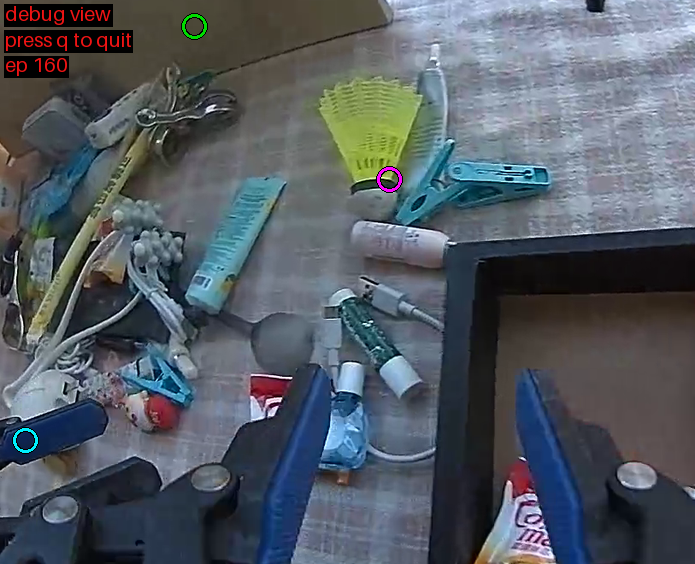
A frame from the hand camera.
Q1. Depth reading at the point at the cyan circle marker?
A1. 20.7 cm, roughly.

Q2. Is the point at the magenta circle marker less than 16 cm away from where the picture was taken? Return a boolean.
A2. False

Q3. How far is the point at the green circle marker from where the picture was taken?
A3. The point at the green circle marker sits about 39.8 cm away.

